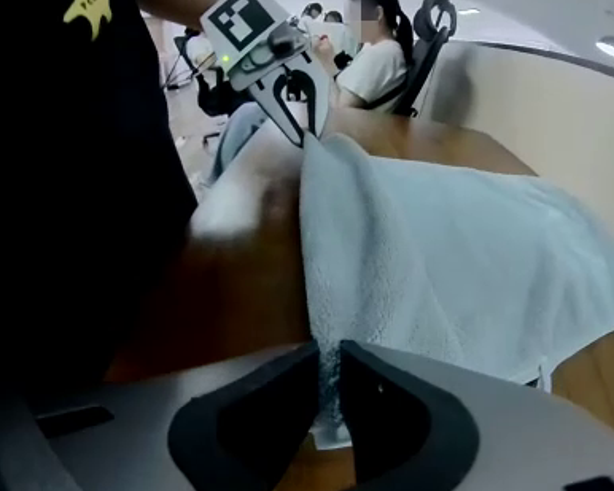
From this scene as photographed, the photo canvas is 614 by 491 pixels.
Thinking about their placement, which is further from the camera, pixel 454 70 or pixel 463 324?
pixel 454 70

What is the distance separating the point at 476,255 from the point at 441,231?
0.04 meters

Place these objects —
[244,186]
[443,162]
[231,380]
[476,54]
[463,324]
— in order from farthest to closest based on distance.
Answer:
1. [476,54]
2. [443,162]
3. [244,186]
4. [463,324]
5. [231,380]

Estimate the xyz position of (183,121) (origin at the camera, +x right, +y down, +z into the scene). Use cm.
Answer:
(-139.3, -134.8, 233.6)

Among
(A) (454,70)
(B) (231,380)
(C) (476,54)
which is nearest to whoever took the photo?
(B) (231,380)

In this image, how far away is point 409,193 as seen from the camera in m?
0.26

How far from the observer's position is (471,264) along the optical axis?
188 millimetres

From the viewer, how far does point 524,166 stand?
1.292 ft

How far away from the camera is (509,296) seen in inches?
6.57

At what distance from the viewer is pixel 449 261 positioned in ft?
0.62

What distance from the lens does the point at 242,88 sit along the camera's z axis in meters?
0.25

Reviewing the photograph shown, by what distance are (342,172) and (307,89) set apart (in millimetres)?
135

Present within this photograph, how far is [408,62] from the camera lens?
0.68 m

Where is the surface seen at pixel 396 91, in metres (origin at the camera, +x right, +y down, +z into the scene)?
(0.305, -0.534, 0.698)

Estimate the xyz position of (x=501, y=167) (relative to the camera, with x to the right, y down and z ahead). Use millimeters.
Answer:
(384, -150, 372)

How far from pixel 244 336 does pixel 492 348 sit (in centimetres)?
17.5

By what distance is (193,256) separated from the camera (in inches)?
7.73

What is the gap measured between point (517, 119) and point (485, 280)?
543mm

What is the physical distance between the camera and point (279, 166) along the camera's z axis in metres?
0.31

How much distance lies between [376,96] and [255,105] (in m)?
0.49

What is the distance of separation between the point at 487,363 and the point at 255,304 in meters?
0.17

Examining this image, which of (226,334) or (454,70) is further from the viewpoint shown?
(454,70)

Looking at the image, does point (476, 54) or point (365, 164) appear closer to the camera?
point (365, 164)
